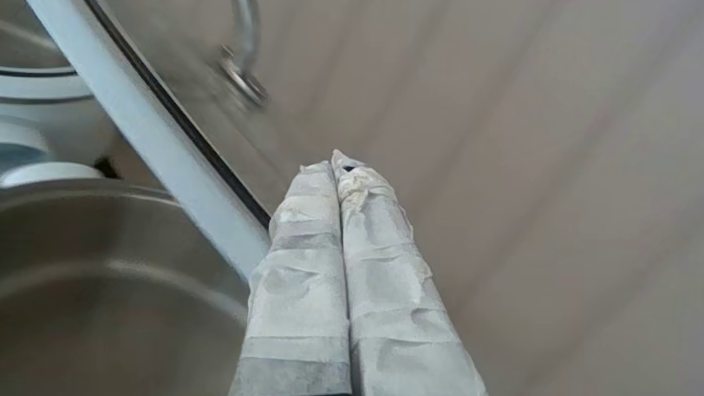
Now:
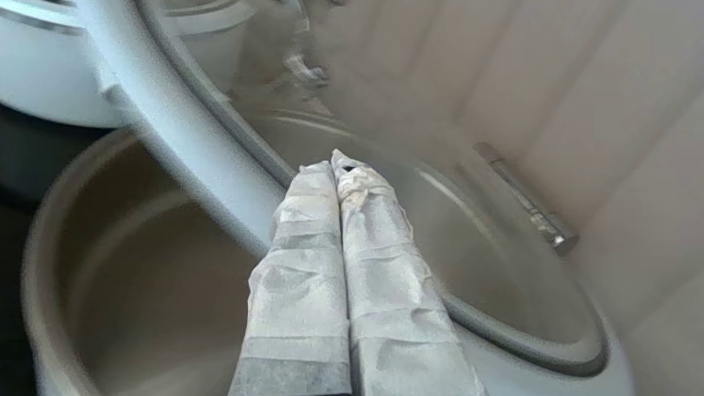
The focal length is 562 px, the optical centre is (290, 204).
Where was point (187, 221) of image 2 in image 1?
[40, 301]
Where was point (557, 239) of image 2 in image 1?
hidden
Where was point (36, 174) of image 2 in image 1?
out of view
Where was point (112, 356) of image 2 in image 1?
out of view
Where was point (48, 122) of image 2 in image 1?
out of view
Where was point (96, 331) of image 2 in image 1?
out of view
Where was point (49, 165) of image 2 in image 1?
out of view
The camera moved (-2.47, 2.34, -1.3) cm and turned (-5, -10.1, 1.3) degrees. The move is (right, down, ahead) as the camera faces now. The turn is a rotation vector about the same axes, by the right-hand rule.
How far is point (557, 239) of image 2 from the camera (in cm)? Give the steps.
In image 1: hidden, so can't triangulate
Depth by eye ~ 40.3 cm
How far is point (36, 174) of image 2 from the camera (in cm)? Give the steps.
In image 1: out of view, so can't triangulate
Depth by eye ~ 49.3 cm
